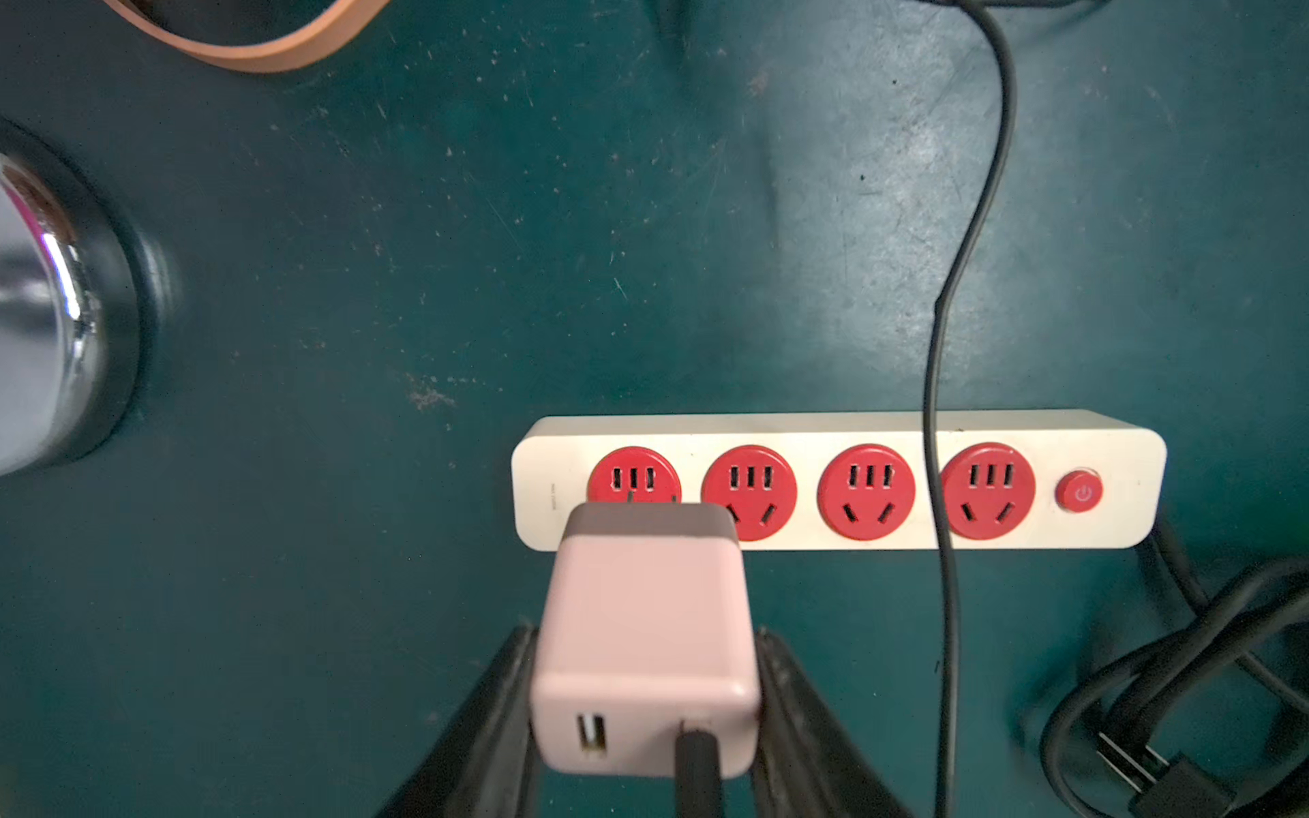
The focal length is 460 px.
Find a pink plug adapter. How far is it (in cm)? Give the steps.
Position in the image: (648, 669)
Edges: (538, 638), (752, 641)
Size in the image = √((752 - 538)² + (641 - 638)²) = 214 px
Physical size ≈ 3.9 cm
Distance = focal length · physical size / size in the image = 460 · 3.9 / 214 = 8.4 cm
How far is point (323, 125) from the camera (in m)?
0.185
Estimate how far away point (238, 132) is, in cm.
18.6
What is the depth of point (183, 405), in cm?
20.7
